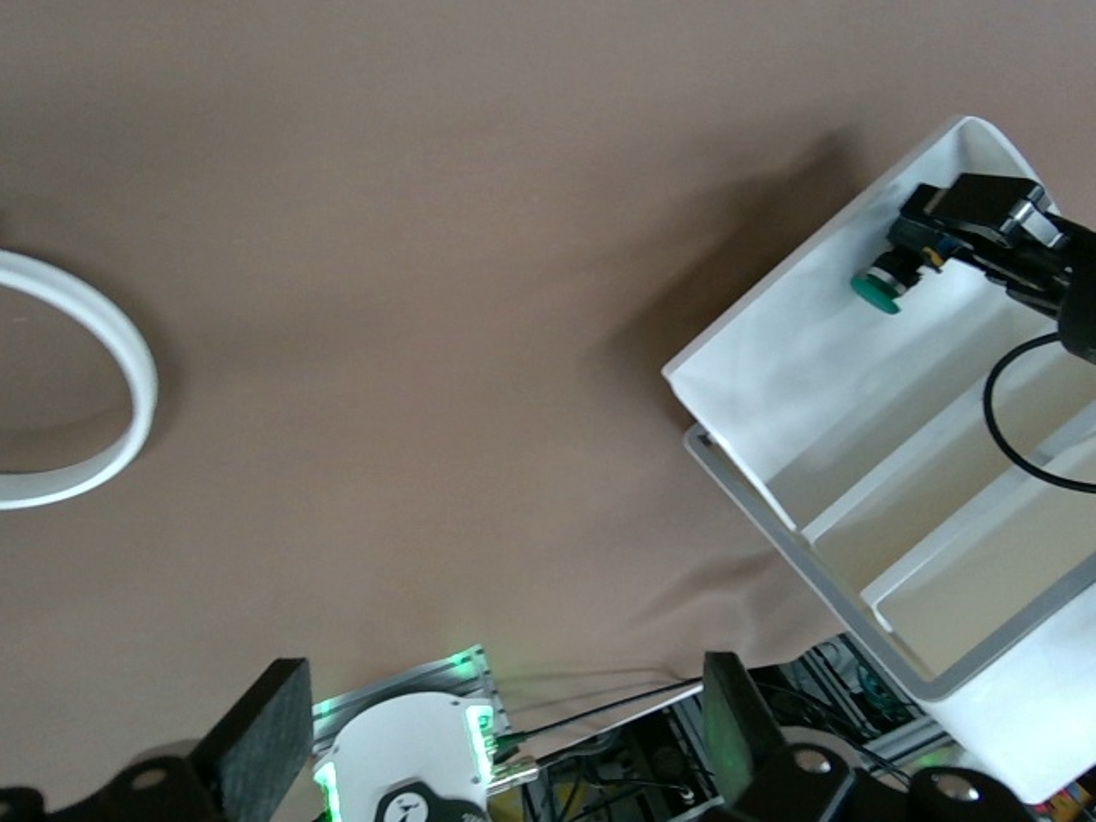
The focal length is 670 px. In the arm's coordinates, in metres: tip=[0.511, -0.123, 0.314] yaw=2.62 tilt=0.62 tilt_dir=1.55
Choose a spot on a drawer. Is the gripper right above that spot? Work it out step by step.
Drawer: pixel (805, 394)
Going straight down, the gripper lands at: (367, 235)
Gap right in the picture ≈ 0.307 m
Gap up in the picture ≈ -0.147 m
Picture right, in the arm's axes = (cos(yaw), sin(yaw)) = (cos(2.62), sin(2.62)) = (-0.867, 0.498)
Picture up, in the arm's axes = (-sin(yaw), cos(yaw)) = (-0.498, -0.867)
Move = gap right · picture right + gap up · picture up = 0.307 · (-0.867, 0.498) + (-0.147) · (-0.498, -0.867) = (-0.193, 0.280) m
Goal = tip + move = (0.511, -0.123) + (-0.193, 0.280) = (0.318, 0.157) m
Length of the move = √((-0.193)² + 0.280²) = 0.340 m
Lined up (within 0.02 m)? 0.340 ≥ 0.02, so no
